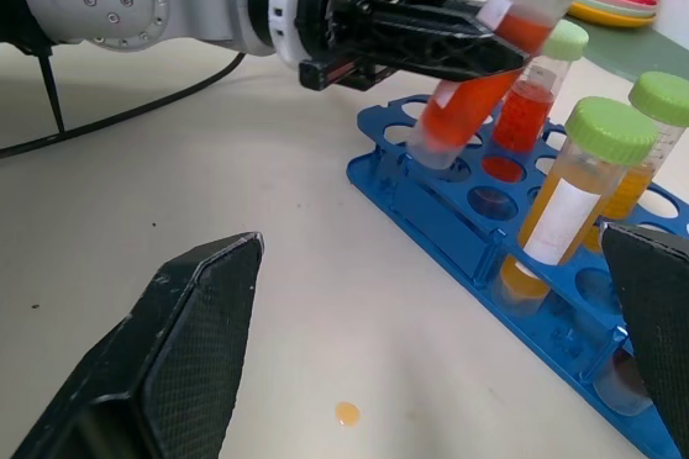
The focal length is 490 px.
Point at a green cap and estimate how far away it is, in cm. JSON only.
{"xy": [608, 127], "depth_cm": 18.4}
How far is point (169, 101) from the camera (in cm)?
34.0
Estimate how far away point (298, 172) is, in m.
0.313
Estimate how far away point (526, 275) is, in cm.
23.6
